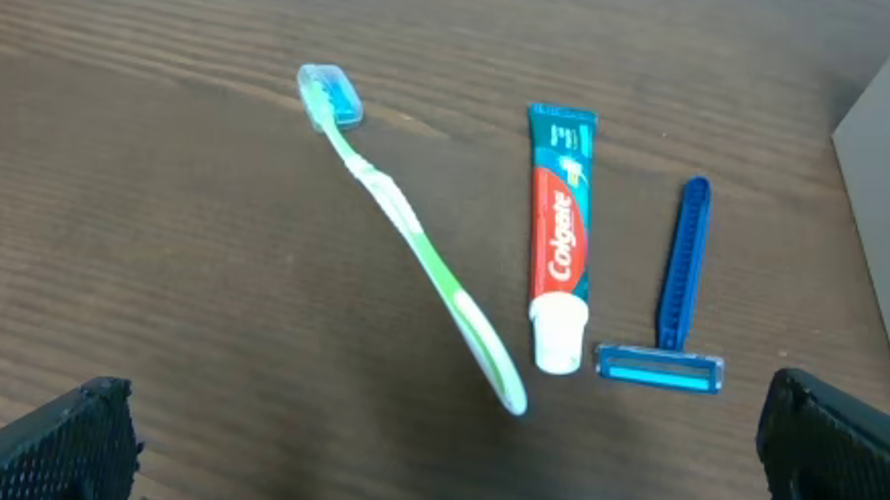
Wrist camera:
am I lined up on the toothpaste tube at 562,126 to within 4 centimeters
No.

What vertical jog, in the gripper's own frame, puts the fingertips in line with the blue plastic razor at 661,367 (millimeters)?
Down 97 millimeters.

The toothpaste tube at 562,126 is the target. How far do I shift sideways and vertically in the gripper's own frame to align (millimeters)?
Right 63 millimeters and down 47 millimeters.

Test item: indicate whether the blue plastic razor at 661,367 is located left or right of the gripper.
Right.

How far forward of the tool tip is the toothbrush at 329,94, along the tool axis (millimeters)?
Around 232 millimeters.

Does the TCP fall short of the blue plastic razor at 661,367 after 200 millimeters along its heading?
No.

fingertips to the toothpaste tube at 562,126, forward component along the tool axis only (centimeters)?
Around 23.0 centimeters.

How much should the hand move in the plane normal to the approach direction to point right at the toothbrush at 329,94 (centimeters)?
Left 5.1 centimeters and down 3.2 centimeters.

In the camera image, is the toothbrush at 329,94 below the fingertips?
No.

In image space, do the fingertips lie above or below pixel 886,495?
Above.

